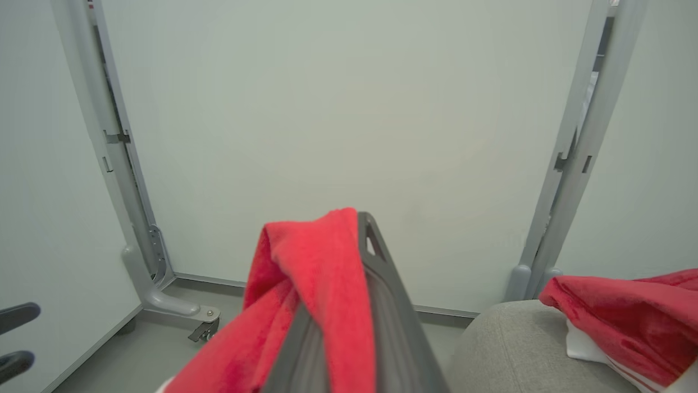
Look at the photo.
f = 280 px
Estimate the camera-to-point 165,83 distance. 23.8 inches
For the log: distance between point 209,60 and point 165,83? 5.1 inches
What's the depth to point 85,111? 20.7 inches
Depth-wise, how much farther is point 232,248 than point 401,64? 9.1 inches
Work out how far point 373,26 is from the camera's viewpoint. 19.9 inches
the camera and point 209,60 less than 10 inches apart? No
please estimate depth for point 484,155 22.2 inches
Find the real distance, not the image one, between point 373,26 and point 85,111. 23.5 inches
